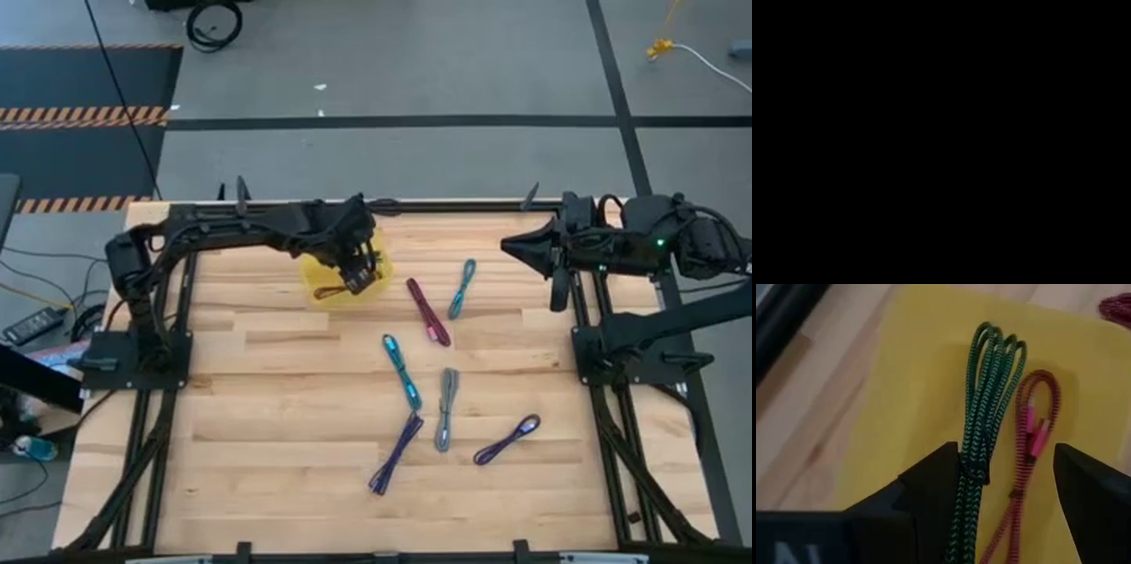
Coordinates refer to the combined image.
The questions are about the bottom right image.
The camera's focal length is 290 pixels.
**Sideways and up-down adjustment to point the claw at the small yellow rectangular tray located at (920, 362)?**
54 mm left, 17 mm up

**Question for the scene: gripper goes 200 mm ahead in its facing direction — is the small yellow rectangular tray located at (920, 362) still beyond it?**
nope

